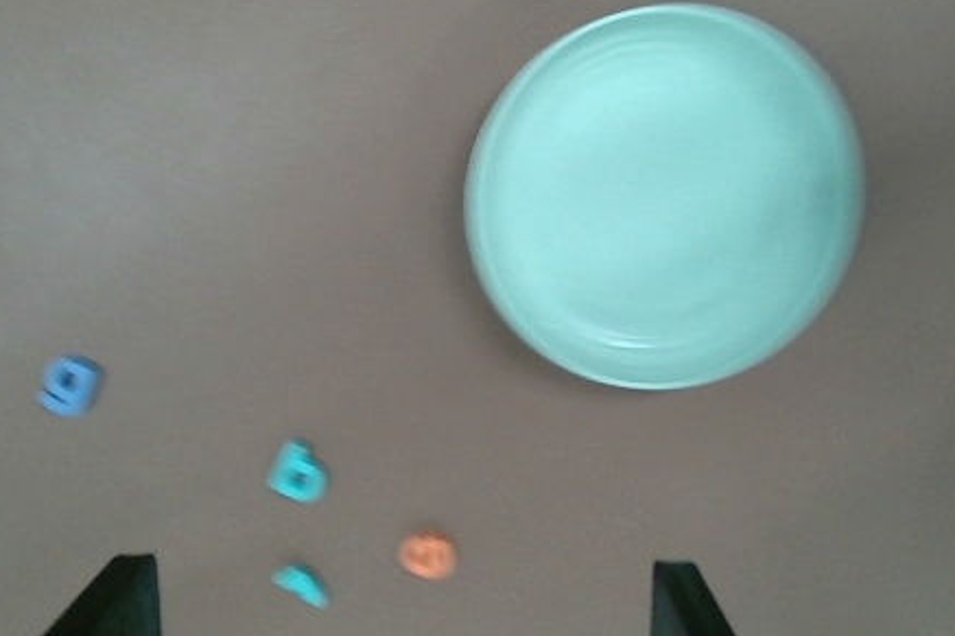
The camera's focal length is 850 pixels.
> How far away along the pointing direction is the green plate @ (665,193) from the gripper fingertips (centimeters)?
About 29.5 centimetres along the axis.
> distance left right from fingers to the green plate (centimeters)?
11.8 centimetres right.
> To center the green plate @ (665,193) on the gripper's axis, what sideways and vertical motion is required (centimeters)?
You'd move 11.8 centimetres right and 6.8 centimetres up.
